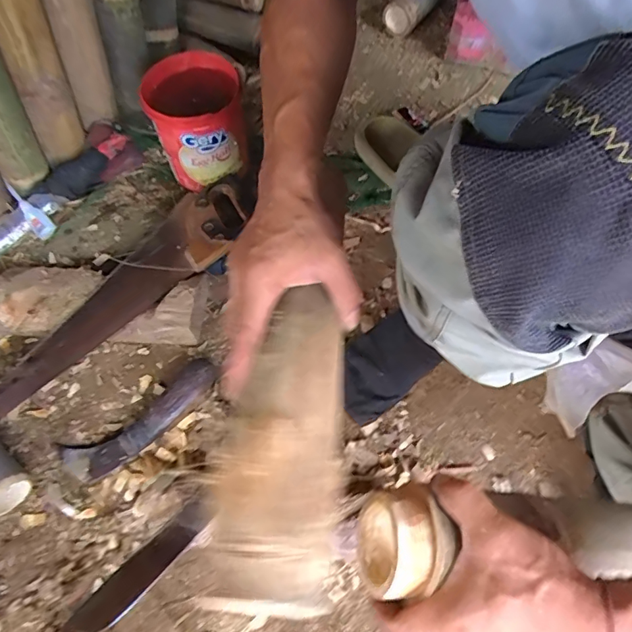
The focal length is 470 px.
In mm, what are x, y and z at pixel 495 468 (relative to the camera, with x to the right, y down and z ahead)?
(217, 184, 566)

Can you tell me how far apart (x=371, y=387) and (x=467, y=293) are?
37.8 centimetres

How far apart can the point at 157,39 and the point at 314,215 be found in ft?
2.223

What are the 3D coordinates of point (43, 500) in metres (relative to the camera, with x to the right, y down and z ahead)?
(-0.330, 0.224, 0.569)

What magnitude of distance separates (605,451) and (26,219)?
84.6cm

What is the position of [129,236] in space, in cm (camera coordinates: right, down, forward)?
(-28.9, -12.4, 72.6)

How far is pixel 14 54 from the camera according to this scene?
658 mm

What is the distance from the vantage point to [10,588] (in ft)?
1.725

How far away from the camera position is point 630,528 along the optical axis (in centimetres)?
34.1

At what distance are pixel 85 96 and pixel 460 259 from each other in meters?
0.803

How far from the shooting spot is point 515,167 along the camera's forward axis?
17.0cm

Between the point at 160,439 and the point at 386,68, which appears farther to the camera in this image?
the point at 386,68

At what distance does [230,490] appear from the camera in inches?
10.42

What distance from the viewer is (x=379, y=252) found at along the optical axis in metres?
0.720

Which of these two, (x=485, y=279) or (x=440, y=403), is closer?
(x=485, y=279)

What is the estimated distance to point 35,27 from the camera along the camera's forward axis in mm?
660

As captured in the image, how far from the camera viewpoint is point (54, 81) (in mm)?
698

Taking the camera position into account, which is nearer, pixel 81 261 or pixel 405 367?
pixel 405 367

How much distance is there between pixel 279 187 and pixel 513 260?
0.209m

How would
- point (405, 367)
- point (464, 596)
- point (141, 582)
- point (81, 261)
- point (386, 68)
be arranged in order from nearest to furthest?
point (464, 596) < point (141, 582) < point (405, 367) < point (81, 261) < point (386, 68)

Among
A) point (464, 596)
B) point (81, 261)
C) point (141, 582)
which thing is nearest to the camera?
point (464, 596)

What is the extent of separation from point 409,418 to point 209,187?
1.499 ft

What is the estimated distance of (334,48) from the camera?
0.396 meters
